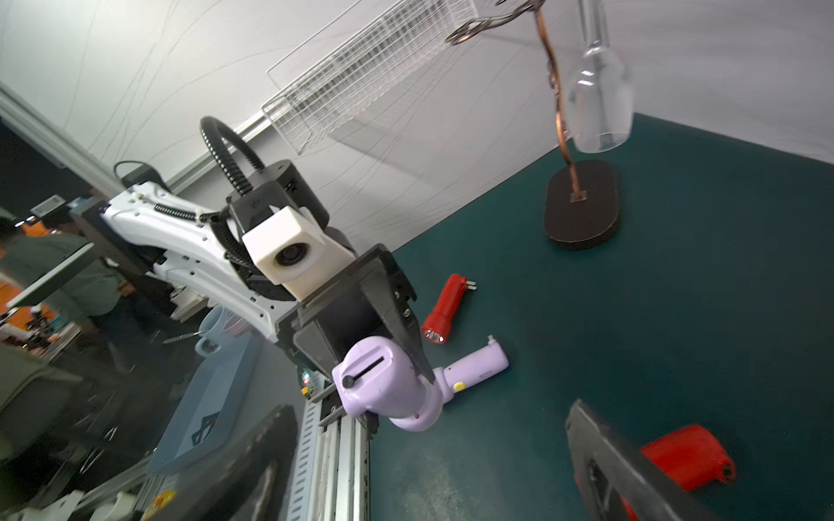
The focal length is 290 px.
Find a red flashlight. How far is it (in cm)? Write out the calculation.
Pixel: (438, 322)
Edge pixels: (429, 339), (465, 278)
Span in the image = √((465 - 429)² + (339 - 278)²) = 71 px
Real span ≈ 12.7 cm
Depth = focal length × real span / span in the image = 290 × 12.7 / 71 = 51.9 cm
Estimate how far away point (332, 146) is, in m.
0.695
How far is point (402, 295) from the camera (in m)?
0.226
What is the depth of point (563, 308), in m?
0.437
